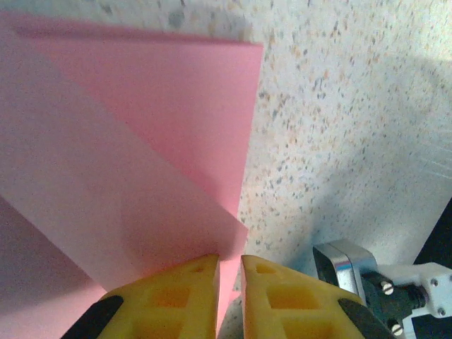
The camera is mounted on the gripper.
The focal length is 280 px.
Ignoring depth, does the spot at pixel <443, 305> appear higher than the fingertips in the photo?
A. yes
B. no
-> B
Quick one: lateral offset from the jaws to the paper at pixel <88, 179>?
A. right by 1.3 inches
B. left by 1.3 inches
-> B
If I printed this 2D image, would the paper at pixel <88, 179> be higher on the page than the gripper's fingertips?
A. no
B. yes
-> B
